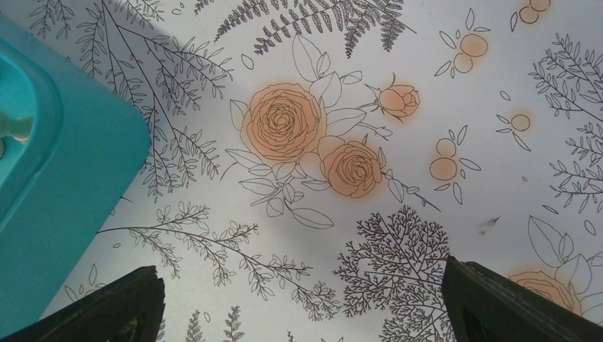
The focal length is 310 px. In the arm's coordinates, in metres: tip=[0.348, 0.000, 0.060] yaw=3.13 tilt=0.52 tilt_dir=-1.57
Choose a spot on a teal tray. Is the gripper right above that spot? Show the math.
Teal tray: pixel (67, 172)
Where the gripper would land: (311, 253)
Gap right in the picture ≈ -0.088 m
Gap up in the picture ≈ 0.036 m
Picture right, in the arm's axes = (cos(yaw), sin(yaw)) = (cos(3.13), sin(3.13)) = (-1.000, 0.012)
Picture up, in the arm's axes = (-sin(yaw), cos(yaw)) = (-0.012, -1.000)
Move = gap right · picture right + gap up · picture up = -0.088 · (-1.000, 0.012) + 0.036 · (-0.012, -1.000) = (0.088, -0.037) m
New position = tip + move = (0.348, 0.000) + (0.088, -0.037) = (0.436, -0.037) m
Distance to move = √(0.088² + (-0.037)²) = 0.095 m
Lined up (within 0.02 m)? 0.095 ≥ 0.02, so no
